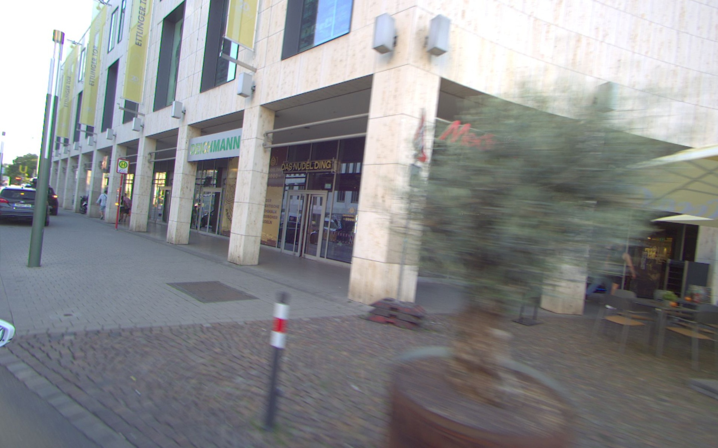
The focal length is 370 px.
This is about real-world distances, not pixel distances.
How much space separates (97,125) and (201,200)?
1087 centimetres

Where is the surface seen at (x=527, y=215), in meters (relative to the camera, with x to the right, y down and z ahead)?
(0.71, -0.07, 1.57)

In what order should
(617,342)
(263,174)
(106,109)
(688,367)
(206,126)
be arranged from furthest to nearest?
(106,109) > (206,126) > (263,174) > (617,342) > (688,367)

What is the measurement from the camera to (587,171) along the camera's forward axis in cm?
146

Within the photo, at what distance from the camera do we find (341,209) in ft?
143

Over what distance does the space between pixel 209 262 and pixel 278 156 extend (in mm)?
6114

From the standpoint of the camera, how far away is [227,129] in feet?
43.0

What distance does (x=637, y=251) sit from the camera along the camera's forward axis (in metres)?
1.18

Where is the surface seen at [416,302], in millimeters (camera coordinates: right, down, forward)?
(1125, 1355, 7514)

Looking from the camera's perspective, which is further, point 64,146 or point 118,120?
point 64,146

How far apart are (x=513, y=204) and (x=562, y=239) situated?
0.78 feet

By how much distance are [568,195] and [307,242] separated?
1271cm

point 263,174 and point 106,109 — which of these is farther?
point 106,109

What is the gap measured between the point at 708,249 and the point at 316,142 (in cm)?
1022

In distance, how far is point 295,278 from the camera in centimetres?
897

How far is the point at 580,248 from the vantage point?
61.8 inches

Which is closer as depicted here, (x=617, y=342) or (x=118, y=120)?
(x=617, y=342)

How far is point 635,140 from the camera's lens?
1493 mm

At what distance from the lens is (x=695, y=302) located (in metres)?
7.05

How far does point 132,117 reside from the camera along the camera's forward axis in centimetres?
1998

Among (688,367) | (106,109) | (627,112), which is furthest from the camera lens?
(106,109)

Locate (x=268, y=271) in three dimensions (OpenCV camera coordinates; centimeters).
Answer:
(-240, 94, 961)

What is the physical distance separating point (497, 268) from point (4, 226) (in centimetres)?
1896
